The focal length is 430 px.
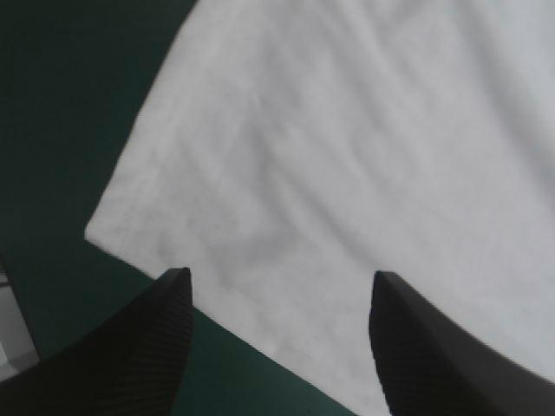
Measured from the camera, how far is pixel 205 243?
24.0cm

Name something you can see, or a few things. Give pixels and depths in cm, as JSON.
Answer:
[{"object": "desk", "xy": [52, 121], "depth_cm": 24.4}, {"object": "T-shirt", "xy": [329, 147], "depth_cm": 22.7}]

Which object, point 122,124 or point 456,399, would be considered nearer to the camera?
point 456,399

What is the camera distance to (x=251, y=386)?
245 millimetres

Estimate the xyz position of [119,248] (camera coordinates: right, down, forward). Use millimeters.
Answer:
(-90, 34, 246)

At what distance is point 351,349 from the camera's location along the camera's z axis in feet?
0.776

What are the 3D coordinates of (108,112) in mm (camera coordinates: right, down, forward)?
(-93, -42, 240)

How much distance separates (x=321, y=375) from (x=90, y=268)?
145mm

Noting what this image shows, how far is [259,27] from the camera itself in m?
0.224

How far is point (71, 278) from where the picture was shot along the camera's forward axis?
0.251 m

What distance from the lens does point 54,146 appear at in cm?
24.5

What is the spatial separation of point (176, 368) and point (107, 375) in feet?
0.136

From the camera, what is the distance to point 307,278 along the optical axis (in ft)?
0.772

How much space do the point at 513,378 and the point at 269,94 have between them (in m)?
0.182

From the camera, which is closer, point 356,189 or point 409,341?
point 409,341

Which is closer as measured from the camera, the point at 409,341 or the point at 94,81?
the point at 409,341

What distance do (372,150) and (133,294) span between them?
0.157m

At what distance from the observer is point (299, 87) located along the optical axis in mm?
226
